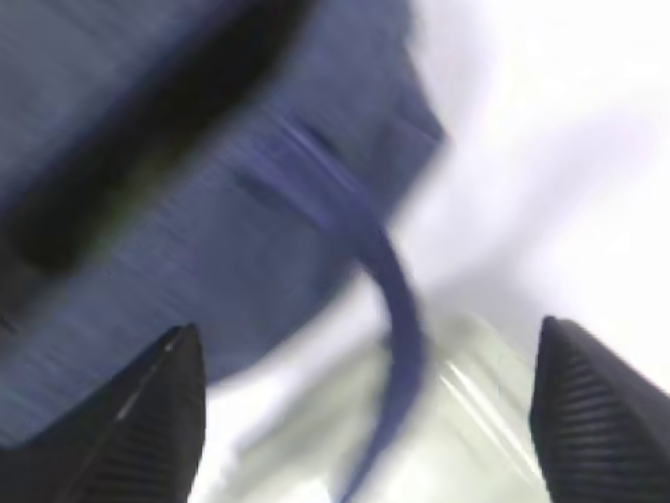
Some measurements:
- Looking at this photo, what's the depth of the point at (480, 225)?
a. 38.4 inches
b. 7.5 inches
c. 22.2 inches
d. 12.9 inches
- d.
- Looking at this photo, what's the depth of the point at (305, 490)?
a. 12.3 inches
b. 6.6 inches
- a.
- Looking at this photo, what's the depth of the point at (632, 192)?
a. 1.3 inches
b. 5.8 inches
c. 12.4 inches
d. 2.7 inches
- c.
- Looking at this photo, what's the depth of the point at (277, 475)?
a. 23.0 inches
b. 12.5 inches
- b.
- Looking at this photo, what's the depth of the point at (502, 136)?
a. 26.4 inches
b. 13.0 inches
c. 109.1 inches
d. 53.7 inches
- b.
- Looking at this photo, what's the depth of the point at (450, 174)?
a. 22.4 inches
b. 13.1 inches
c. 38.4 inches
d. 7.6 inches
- b.
